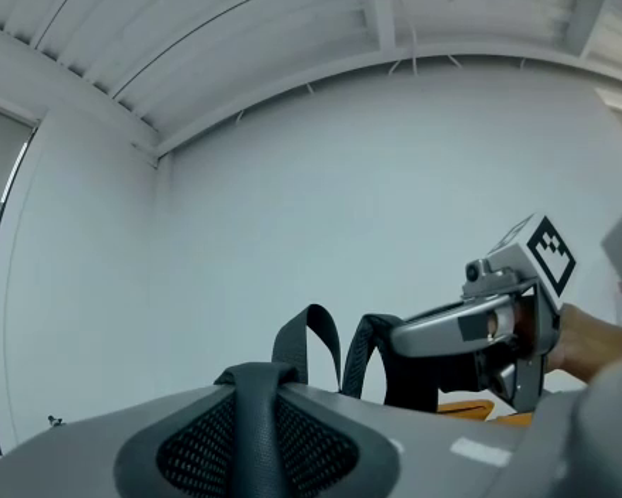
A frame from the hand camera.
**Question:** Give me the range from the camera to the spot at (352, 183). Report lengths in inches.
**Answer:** 50.6

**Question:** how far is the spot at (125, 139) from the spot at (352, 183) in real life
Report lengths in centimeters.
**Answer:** 189.8

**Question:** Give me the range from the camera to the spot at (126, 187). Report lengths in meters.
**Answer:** 1.311

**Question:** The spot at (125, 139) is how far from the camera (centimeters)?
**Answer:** 134.7

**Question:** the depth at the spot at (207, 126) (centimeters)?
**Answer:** 156.6

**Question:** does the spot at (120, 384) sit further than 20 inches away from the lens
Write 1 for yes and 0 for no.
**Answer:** 1

